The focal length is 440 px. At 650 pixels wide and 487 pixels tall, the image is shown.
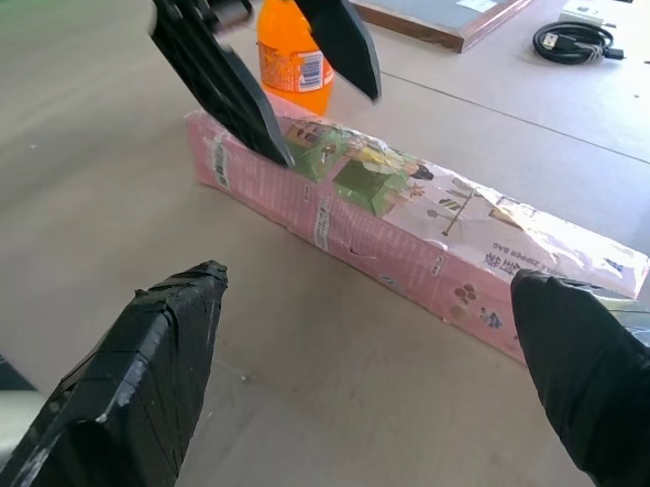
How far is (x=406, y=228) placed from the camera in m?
0.222

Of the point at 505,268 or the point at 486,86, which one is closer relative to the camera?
the point at 505,268

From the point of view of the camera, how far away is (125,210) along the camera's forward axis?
0.295m

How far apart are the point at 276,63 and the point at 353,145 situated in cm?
10.8

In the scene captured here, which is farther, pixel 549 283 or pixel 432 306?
pixel 432 306

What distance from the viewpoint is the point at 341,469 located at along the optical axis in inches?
7.55

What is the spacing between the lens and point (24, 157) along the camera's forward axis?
332mm

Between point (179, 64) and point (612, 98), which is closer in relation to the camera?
point (179, 64)

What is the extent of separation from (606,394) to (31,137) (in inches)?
16.39

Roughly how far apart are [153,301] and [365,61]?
0.190 m

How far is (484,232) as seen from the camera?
0.707ft

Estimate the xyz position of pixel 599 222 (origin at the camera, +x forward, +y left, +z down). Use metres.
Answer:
(0.303, -0.192, -0.015)

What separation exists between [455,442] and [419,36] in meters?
0.445

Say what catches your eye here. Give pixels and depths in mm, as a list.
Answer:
- orange-drink bottle [295,56]: 311 mm

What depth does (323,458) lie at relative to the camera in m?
0.195

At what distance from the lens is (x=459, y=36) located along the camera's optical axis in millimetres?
475

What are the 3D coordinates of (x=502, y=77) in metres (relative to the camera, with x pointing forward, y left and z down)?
(0.447, -0.182, -0.171)

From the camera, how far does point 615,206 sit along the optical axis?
1.035 ft
